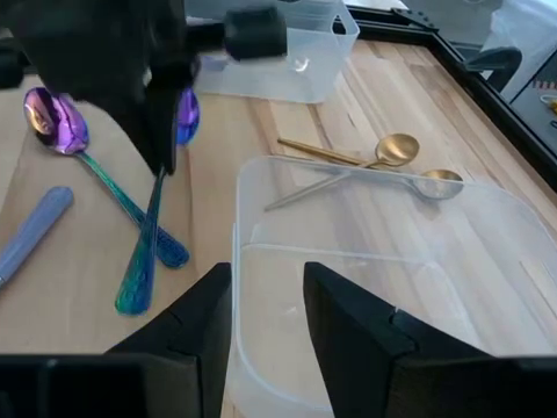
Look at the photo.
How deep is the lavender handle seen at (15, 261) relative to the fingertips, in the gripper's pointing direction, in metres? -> 0.12
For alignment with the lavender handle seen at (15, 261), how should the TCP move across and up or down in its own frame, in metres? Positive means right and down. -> -0.15, 0.06
